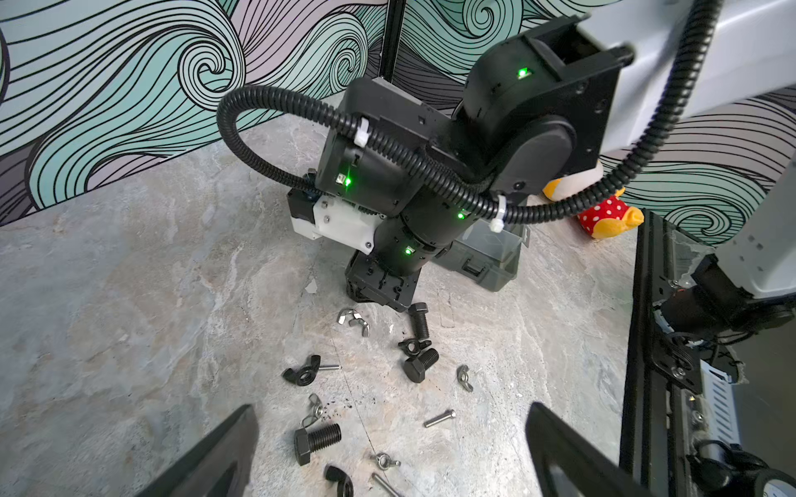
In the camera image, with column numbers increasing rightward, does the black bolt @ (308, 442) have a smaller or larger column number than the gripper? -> smaller
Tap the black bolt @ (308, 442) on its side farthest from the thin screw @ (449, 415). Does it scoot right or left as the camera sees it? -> right
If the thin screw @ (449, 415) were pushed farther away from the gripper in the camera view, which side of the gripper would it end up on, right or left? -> right
